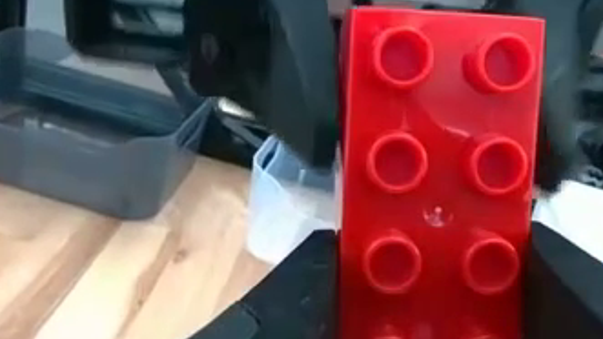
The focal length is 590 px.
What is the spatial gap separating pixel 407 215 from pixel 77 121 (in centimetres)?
51.6

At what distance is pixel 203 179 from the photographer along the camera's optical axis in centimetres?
52.3

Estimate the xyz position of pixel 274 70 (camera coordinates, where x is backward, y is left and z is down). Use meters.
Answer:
(-0.125, 0.005, -0.021)

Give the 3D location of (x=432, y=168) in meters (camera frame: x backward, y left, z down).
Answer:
(-0.090, -0.020, 0.000)

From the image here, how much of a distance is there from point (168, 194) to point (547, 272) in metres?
0.42

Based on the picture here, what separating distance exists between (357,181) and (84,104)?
51.8 centimetres

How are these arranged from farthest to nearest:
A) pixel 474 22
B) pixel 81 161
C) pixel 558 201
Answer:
pixel 558 201
pixel 81 161
pixel 474 22

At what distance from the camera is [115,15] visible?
16.3 centimetres

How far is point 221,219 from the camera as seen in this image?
480 millimetres

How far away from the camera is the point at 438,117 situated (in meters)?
0.09

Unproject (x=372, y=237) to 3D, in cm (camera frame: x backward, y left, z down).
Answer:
(-9.2, -1.1, 1.1)

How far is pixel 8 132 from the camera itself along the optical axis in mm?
432

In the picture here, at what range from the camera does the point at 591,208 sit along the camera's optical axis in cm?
51.5

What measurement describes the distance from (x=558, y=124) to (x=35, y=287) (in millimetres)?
351

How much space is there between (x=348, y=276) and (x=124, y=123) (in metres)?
0.50

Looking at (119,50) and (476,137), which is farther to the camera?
(119,50)

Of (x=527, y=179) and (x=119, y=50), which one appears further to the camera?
(x=119, y=50)

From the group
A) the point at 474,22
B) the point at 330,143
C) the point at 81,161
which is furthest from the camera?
the point at 81,161

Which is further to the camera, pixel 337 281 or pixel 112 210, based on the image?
pixel 112 210

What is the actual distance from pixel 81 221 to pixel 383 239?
1.280 ft

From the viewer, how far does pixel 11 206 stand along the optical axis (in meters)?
0.44

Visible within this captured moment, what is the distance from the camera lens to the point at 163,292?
399 mm

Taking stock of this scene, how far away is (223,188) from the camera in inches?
20.44
